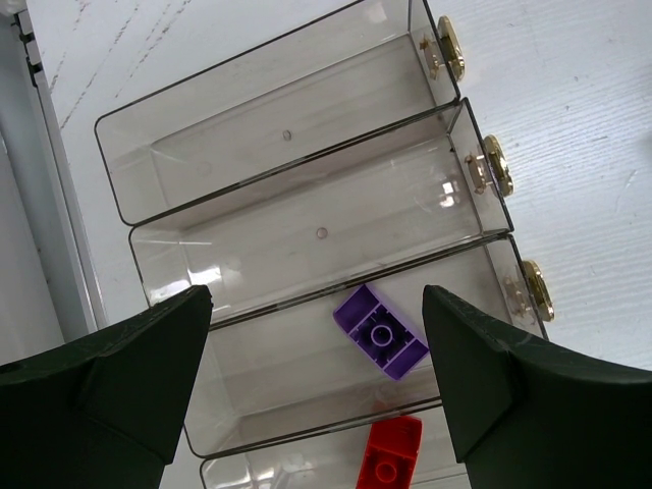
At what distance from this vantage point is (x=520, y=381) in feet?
0.244

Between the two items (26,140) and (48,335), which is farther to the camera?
(26,140)

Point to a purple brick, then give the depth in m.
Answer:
(379, 332), 0.256 m

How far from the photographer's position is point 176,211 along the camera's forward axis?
25.7cm

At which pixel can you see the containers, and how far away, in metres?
(256, 122), 0.307 metres

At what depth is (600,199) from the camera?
265mm

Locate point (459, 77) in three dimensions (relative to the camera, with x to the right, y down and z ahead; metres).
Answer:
(0.082, -0.107, 0.247)

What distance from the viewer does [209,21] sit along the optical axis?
314 mm

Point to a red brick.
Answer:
[389,464]

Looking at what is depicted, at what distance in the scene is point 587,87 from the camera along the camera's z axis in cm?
26.6

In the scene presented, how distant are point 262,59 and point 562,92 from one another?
0.217 m

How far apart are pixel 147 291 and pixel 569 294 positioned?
290mm

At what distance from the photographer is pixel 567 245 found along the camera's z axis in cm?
26.9

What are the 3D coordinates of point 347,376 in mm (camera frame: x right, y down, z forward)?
(14, 94, 296)

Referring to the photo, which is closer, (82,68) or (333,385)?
(333,385)

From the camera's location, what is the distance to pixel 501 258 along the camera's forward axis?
0.810 feet

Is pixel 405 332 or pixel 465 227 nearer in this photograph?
pixel 405 332

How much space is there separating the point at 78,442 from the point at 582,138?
312 mm

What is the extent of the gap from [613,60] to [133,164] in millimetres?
359

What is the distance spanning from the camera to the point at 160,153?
0.322 meters
